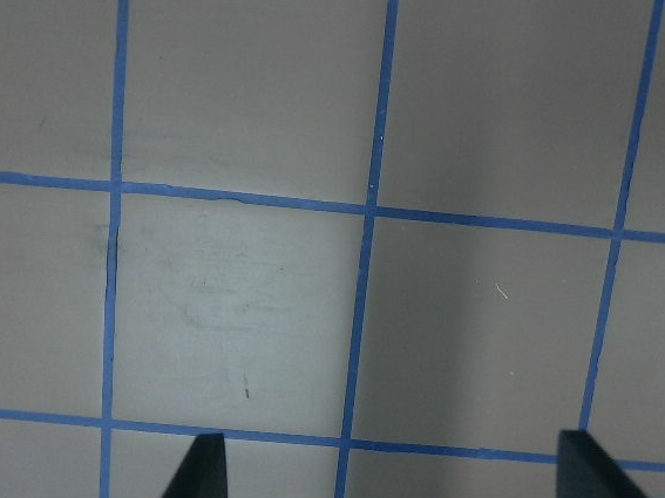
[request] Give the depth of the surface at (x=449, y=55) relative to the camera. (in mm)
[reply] 495 mm.
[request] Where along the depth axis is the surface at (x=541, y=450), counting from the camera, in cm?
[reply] 55.2 cm, roughly.
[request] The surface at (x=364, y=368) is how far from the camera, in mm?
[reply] The surface at (x=364, y=368) sits about 540 mm away.
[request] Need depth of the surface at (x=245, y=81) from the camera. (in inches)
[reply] Somewhere near 19.7 in.
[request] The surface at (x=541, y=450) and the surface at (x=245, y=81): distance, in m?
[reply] 0.469 m
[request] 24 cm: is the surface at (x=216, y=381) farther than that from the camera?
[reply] Yes.
